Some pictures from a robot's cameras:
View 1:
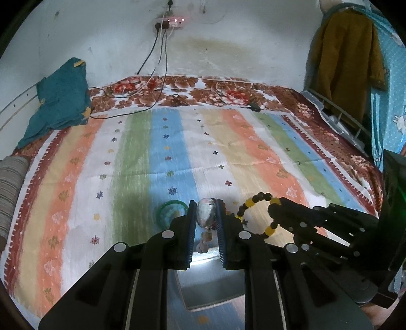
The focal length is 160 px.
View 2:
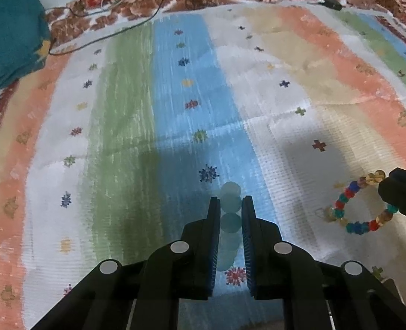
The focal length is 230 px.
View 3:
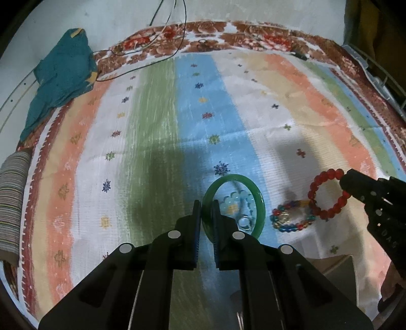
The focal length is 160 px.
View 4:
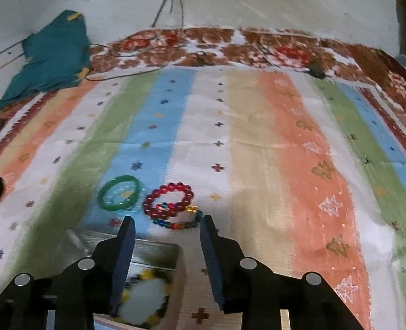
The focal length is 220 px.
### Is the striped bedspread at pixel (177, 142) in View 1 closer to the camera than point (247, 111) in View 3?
no

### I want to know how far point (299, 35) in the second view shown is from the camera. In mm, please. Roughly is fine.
409

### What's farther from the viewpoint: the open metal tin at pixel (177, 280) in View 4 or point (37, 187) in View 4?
point (37, 187) in View 4

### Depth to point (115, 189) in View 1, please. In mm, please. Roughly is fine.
338

